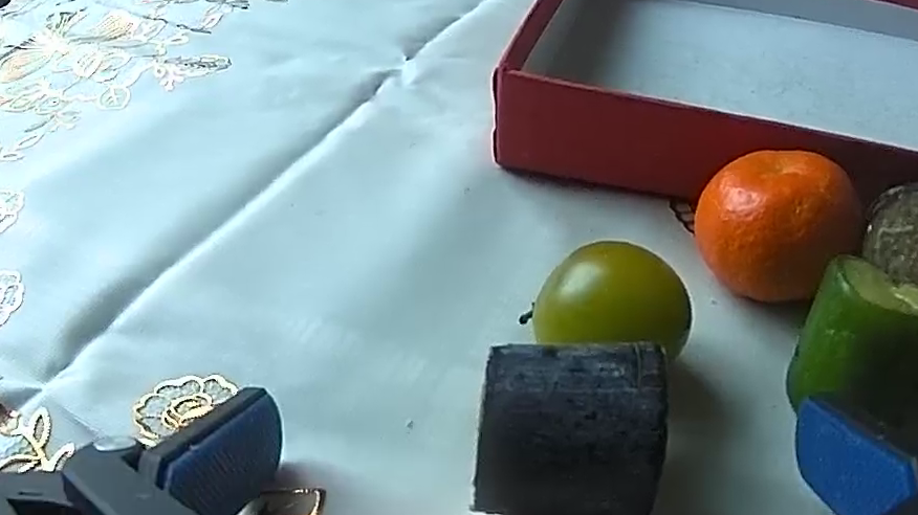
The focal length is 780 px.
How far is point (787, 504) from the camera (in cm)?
15.1
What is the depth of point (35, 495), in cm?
8.1
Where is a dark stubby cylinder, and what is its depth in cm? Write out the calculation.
Pixel: (570, 421)
Endpoints: (479, 433), (665, 433)
Size in pixels = 665 - 479 = 186 px
Actual size: about 3.2 cm
Depth = focal length * actual size / size in pixels = 780 * 3.2 / 186 = 13.4 cm
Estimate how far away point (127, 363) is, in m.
0.171
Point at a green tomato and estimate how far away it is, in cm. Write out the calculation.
Pixel: (605, 293)
Endpoints: (540, 288), (690, 306)
Size in pixels = sqrt((690 - 540)^2 + (306 - 288)^2) = 151 px
Actual size: about 3.4 cm
Depth = focal length * actual size / size in pixels = 780 * 3.4 / 151 = 17.6 cm
